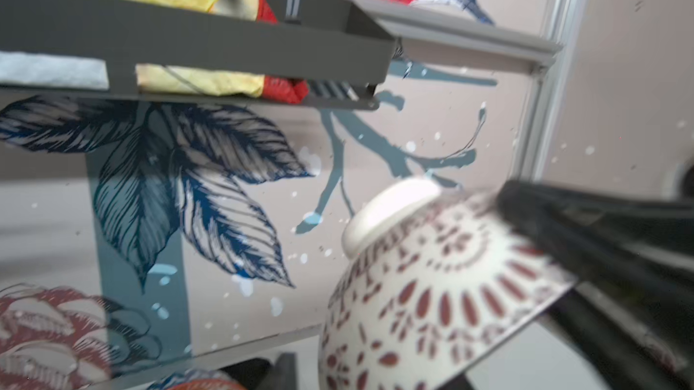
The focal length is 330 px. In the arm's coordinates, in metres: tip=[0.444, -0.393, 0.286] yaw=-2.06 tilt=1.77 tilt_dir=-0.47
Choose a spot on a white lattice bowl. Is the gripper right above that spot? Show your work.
White lattice bowl: at (449, 282)
Going straight down, the gripper lands at: (359, 366)
Gap right in the picture: about 0.019 m
Gap up in the picture: about -0.008 m (as if seen from straight overhead; perspective puts the point's pixel above the landing spot)
Picture right, in the arm's axes = (cos(yaw), sin(yaw)) = (cos(-2.06), sin(-2.06)) = (-0.470, -0.883)
Picture up, in the arm's axes = (-sin(yaw), cos(yaw)) = (0.883, -0.470)
Move = gap right * picture right + gap up * picture up = 0.019 * (-0.470, -0.883) + (-0.008) * (0.883, -0.470) = (-0.016, -0.013) m
Goal = tip + move = (0.444, -0.393) + (-0.016, -0.013) = (0.428, -0.406) m
Length of the move = sqrt((-0.016)^2 + (-0.013)^2) = 0.021 m
Lined up (within 0.02 m)? 0.021 >= 0.02, so no
